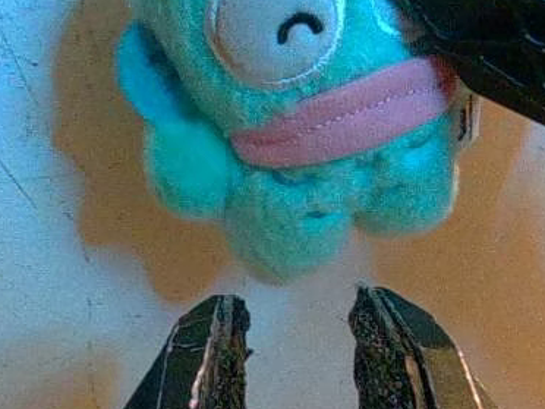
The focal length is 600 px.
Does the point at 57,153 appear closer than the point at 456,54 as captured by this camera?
No

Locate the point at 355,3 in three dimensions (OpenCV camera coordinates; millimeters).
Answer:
(15, -35, 109)

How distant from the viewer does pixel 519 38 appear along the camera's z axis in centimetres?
11.1

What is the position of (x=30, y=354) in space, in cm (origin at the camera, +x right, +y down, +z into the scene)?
(-6.5, 4.0, 15.4)

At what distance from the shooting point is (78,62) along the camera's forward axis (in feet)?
0.449

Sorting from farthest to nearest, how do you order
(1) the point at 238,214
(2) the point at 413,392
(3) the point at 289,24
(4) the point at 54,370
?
(4) the point at 54,370 > (1) the point at 238,214 > (3) the point at 289,24 > (2) the point at 413,392

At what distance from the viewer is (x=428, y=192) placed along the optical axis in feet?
0.434

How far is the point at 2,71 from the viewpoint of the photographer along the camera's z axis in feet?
0.425

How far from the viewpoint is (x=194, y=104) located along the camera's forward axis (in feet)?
0.406

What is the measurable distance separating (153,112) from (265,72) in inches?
1.05

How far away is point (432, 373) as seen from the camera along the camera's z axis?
80mm

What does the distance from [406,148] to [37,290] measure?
0.319ft

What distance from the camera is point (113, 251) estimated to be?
157mm

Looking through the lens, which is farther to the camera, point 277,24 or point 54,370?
point 54,370

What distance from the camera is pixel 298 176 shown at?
12.5 centimetres

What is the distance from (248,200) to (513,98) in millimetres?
56

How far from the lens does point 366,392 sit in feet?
0.310

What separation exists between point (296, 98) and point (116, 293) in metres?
0.081

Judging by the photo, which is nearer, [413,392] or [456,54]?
[413,392]

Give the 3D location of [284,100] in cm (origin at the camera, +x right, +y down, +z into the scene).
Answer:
(0.2, -1.9, 11.4)

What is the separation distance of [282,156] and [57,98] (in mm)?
56

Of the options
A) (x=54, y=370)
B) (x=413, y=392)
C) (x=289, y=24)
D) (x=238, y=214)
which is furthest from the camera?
(x=54, y=370)
